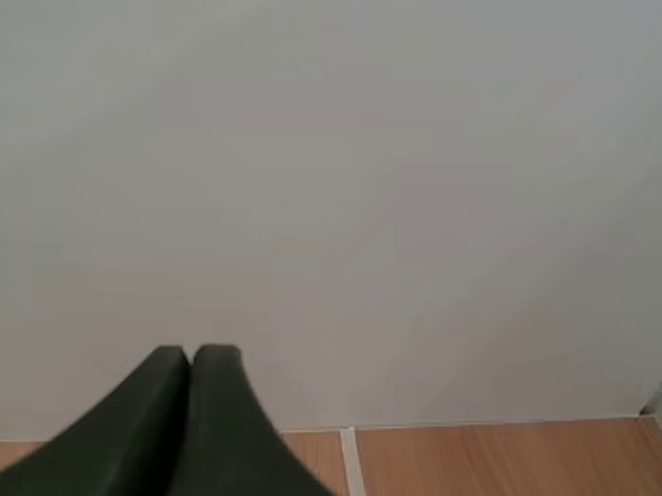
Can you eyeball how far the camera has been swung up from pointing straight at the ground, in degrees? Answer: 45 deg
